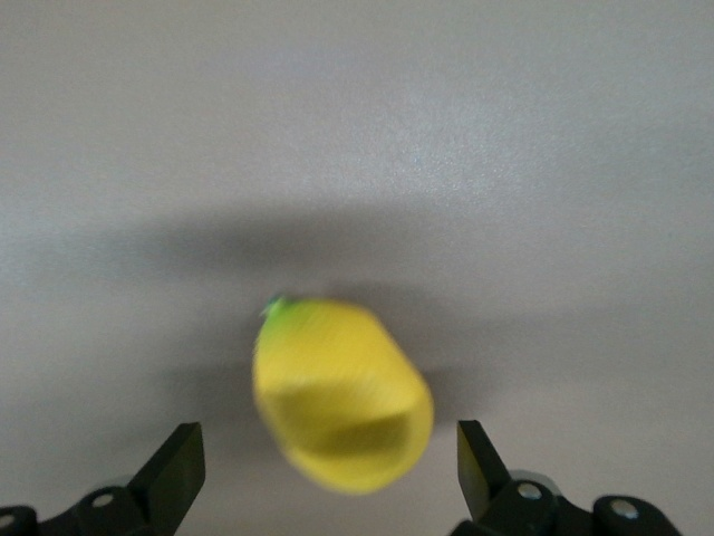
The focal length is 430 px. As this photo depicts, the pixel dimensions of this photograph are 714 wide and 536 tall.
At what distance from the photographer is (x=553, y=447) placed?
0.707 ft

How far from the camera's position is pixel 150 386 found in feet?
0.692

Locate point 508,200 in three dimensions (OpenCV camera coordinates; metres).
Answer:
(0.068, -0.032, 0.198)

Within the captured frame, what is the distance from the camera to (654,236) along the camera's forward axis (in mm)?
200

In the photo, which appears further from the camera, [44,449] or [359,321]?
[44,449]

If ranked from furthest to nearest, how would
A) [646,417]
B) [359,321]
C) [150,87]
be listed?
[646,417] → [150,87] → [359,321]

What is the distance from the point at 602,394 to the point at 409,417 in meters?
0.115

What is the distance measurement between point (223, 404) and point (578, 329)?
0.177 metres

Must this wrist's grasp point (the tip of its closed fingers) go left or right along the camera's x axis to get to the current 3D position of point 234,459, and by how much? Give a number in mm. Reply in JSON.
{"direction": "left", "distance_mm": 52}

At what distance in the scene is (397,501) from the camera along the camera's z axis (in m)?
0.220

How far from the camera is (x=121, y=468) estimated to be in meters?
0.217

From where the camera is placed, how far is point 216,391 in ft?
0.694

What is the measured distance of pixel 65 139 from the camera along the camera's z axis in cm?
19.4

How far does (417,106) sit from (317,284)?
0.303 ft

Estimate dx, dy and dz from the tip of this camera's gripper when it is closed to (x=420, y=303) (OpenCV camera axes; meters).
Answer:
(0.039, -0.044, 0.041)

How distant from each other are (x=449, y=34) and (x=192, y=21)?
112mm

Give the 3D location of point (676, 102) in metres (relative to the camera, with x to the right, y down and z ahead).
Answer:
(0.142, -0.075, 0.192)

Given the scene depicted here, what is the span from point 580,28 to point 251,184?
16.1 centimetres

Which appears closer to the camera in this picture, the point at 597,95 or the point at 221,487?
the point at 597,95

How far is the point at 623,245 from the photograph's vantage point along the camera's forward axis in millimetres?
201

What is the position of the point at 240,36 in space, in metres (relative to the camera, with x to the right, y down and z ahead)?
(-0.052, -0.102, 0.188)

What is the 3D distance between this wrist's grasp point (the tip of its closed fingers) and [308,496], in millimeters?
81

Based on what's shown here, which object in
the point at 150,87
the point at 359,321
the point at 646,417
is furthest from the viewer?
the point at 646,417

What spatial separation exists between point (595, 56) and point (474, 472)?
0.180 metres

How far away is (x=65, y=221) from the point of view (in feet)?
0.655

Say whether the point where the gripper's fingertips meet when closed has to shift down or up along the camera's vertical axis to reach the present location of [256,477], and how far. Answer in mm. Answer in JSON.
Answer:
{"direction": "down", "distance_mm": 46}
